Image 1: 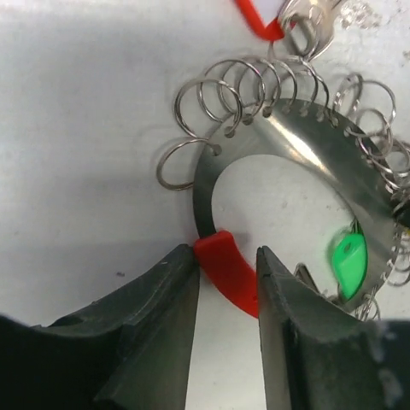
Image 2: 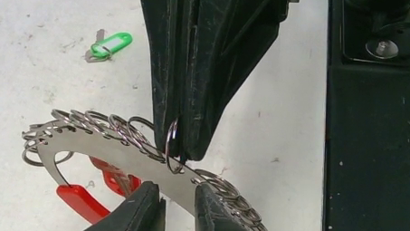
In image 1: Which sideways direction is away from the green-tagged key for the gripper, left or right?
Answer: Left.
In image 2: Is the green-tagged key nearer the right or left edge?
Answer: Left.
